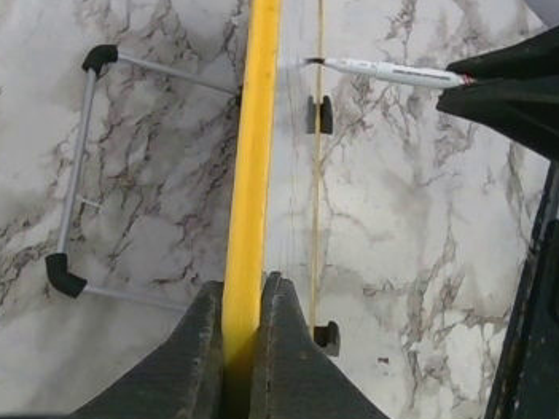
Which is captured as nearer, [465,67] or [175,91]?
[465,67]

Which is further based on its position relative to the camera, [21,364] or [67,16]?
[67,16]

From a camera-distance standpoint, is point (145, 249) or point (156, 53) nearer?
point (145, 249)

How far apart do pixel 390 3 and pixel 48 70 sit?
1.122ft

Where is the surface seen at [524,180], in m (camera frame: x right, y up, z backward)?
(0.225, 0.026, -0.632)

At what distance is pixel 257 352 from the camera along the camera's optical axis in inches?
4.19

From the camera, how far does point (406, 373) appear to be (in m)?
0.457

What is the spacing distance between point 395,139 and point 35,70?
280 millimetres

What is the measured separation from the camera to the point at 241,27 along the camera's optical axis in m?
0.496

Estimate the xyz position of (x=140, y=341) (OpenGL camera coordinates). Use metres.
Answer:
(-0.072, -0.069, -0.360)

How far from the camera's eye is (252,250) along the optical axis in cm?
11.4

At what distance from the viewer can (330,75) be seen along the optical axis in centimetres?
53.2

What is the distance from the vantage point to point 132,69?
0.427 meters

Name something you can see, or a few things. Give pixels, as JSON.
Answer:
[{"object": "thin wire stand", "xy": [80, 137]}]

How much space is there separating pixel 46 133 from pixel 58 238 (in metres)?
0.061

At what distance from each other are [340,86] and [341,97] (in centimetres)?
1.1

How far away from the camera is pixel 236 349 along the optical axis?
4.29 inches

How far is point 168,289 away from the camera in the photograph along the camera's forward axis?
1.250 feet
